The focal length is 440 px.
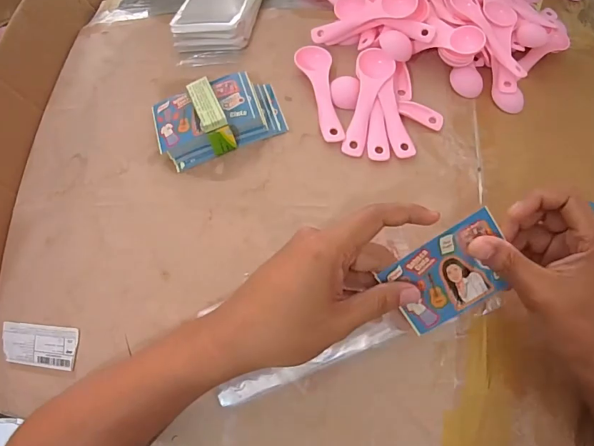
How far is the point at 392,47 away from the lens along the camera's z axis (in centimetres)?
39.7

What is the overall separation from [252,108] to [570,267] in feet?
0.958

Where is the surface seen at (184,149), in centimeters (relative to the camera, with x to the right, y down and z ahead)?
(-10.2, -6.7, 38.6)

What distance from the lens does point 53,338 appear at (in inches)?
13.74

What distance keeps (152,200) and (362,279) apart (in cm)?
20.4

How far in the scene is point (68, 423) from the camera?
0.254 meters

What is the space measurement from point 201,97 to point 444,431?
13.91 inches

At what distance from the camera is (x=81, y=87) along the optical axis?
44.1 cm

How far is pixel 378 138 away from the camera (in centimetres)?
39.0

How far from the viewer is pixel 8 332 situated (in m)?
0.352

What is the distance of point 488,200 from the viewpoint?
367mm

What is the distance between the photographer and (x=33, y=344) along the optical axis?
0.347 meters

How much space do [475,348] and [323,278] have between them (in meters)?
0.162

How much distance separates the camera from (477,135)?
39.1 centimetres

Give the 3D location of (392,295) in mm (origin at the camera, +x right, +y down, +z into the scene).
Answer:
(64, 48, 289)

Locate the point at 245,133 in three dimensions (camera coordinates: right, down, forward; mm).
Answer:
(-47, -82, 394)
